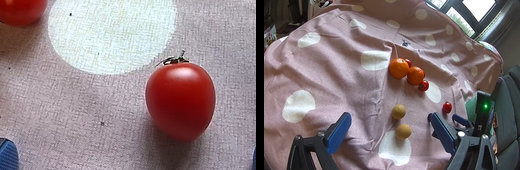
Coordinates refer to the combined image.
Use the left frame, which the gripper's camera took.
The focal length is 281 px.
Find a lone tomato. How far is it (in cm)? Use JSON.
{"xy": [179, 101], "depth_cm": 9.9}
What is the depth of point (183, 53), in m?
0.133
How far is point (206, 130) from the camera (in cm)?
11.2
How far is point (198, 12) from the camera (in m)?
0.144
